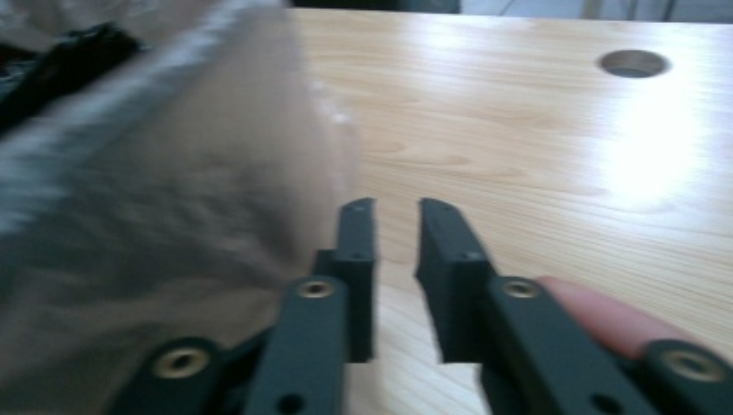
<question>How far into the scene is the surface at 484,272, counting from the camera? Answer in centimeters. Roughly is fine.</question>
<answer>8 centimeters.</answer>
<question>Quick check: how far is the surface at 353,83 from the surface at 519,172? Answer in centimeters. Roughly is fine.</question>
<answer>19 centimeters.</answer>
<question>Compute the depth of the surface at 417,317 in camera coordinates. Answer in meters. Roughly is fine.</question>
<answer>0.19 meters.</answer>
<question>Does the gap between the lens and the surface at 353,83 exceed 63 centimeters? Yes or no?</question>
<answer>No.</answer>
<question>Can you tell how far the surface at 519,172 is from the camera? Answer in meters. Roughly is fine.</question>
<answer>0.24 meters.</answer>
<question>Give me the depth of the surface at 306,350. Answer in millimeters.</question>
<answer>56 millimeters.</answer>
